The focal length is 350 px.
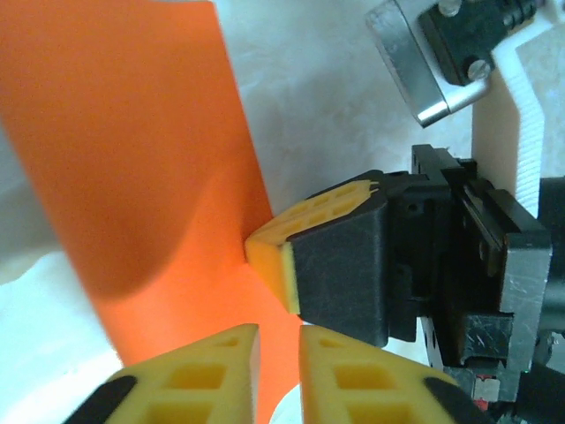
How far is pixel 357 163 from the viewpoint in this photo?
0.659ft

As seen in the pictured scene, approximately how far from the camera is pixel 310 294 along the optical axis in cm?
13.4

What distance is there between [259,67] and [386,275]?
0.105 metres

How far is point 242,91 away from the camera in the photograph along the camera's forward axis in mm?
153

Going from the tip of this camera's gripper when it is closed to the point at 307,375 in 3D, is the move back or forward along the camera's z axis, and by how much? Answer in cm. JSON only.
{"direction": "back", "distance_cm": 1.8}

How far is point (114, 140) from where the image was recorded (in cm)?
12.6

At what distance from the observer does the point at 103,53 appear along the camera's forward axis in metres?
0.120

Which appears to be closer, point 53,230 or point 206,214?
point 53,230

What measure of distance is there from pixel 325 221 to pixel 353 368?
0.063 meters

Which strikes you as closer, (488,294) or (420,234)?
(488,294)

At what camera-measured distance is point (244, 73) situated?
0.152m

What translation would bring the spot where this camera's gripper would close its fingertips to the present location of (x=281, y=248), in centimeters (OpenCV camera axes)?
(0.1, -2.2, 3.6)

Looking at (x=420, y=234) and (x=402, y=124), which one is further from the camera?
(x=402, y=124)

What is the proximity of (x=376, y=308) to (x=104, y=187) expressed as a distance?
0.109 m

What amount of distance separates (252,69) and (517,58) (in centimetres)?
10.0

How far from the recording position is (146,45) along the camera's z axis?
0.127 meters

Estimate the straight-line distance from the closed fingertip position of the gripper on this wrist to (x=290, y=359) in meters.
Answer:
0.108

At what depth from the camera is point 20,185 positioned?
0.112 m

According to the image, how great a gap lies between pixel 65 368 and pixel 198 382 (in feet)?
0.273

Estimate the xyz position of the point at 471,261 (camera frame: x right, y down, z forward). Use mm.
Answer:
(63, 15, 111)

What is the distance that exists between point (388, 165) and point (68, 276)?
181 mm

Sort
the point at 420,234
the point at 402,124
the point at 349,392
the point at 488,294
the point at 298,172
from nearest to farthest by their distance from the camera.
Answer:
the point at 349,392 < the point at 488,294 < the point at 420,234 < the point at 298,172 < the point at 402,124

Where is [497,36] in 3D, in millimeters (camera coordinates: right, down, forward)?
(59, -48, 92)

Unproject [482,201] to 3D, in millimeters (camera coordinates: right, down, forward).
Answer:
(66, -4, 110)

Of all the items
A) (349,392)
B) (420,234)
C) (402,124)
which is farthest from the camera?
(402,124)

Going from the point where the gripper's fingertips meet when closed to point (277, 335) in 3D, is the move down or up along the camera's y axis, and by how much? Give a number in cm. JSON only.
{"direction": "down", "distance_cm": 2.9}

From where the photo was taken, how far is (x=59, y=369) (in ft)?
0.412
